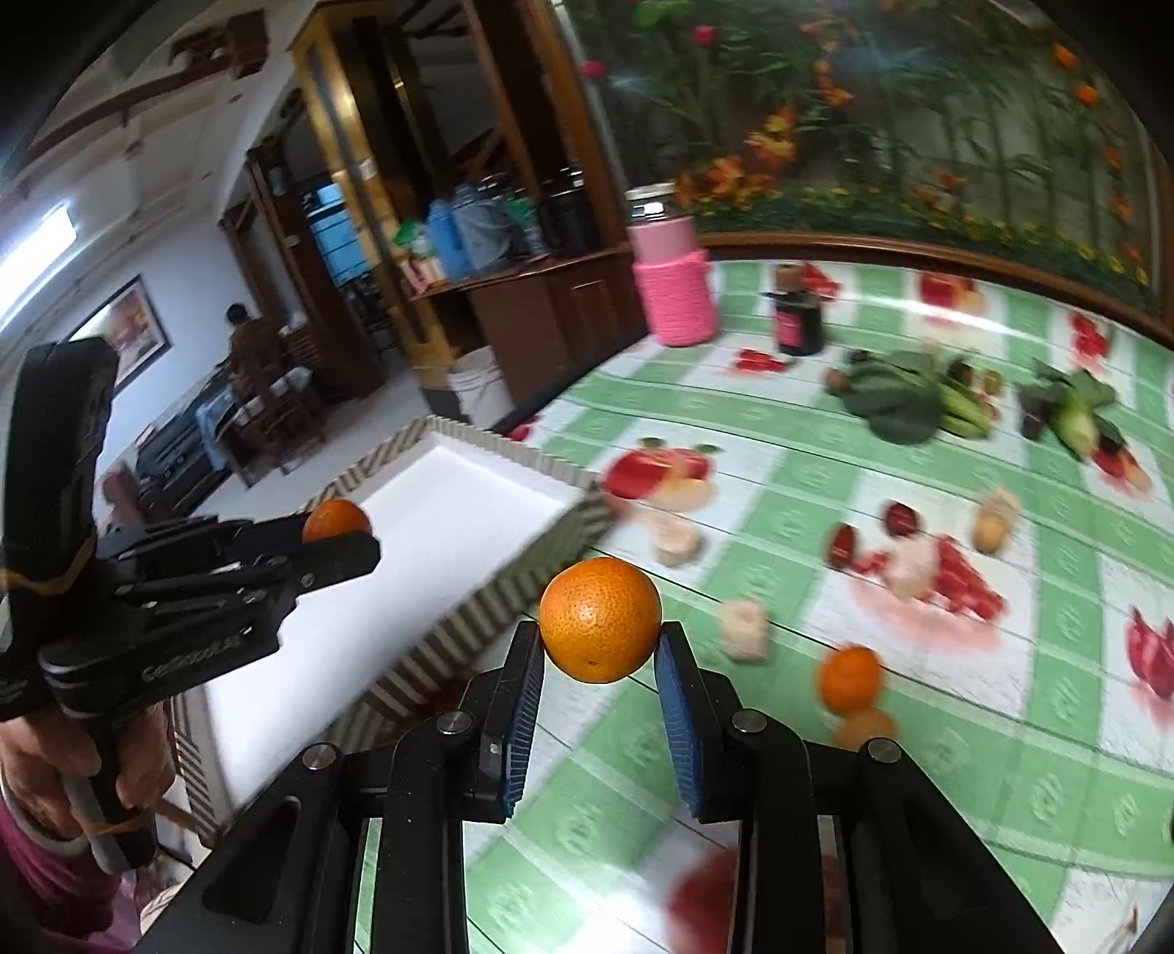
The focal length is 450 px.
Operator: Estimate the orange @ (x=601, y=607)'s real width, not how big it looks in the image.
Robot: 0.032 m
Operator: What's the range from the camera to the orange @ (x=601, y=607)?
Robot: 0.110 m
